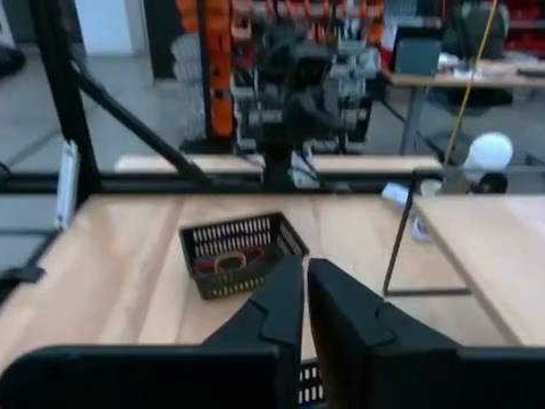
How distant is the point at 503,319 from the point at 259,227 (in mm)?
348

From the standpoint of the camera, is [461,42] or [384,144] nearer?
[461,42]

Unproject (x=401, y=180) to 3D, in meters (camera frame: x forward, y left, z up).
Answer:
(0.729, -0.254, 0.048)

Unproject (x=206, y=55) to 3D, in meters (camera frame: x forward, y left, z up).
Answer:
(2.387, 0.434, 0.972)

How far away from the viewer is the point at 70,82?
59.6 cm

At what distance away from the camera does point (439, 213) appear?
0.38 metres

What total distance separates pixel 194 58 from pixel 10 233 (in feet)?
5.06

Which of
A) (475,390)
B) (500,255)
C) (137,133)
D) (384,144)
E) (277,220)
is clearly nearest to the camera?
(475,390)

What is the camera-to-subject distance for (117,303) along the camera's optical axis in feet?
1.51

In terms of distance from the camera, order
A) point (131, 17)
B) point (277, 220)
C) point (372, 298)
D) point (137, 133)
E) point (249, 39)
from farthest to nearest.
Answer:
point (131, 17)
point (249, 39)
point (137, 133)
point (277, 220)
point (372, 298)

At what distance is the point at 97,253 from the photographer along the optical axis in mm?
545

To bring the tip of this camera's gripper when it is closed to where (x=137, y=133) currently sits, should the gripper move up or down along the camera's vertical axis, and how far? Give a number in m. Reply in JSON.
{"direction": "up", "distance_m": 0.144}

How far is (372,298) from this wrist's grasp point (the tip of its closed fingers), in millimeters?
36

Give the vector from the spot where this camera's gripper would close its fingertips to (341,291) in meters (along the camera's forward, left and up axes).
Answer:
(-0.030, -0.006, 0.000)

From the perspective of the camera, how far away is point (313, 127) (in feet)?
1.47

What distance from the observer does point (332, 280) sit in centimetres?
8.6

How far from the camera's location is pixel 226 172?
29.64 inches

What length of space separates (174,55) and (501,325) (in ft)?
8.63

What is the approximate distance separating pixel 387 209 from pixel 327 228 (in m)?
0.13

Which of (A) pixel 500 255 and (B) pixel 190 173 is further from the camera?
(B) pixel 190 173

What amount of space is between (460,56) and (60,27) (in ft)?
8.34

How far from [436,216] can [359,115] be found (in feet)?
0.65

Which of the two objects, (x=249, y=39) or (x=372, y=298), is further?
(x=249, y=39)

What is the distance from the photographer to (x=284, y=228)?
1.776ft

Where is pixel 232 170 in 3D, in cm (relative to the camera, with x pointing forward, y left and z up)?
(76.0, 8.4, 6.9)

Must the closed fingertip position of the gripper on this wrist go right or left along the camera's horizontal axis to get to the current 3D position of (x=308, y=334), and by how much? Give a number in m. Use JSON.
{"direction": "right", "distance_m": 0.032}

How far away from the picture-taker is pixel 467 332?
0.43 meters
